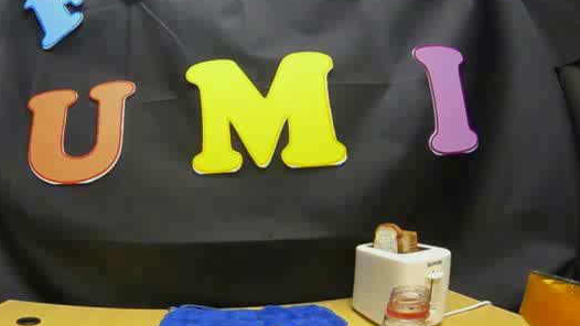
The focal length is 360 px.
The real-world distance between the surface at (110,230) and the surface at (167,223) is approximately 132 millimetres.
Seen from the camera, the surface at (303,139) lies at a depth of 767 millimetres.
The distance between the lens and the surface at (140,106) is 770 millimetres.
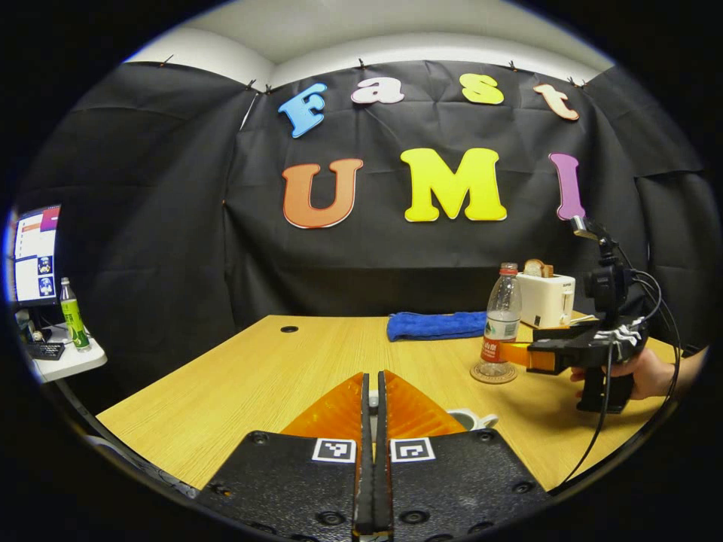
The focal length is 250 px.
The real-world distance between the surface at (413,165) and the surface at (212,272) is approximately 838 millimetres.
Seen from the camera, the surface at (303,193) lies at a depth of 823 millimetres.
The distance between the lens and the surface at (413,165) is 727 millimetres.
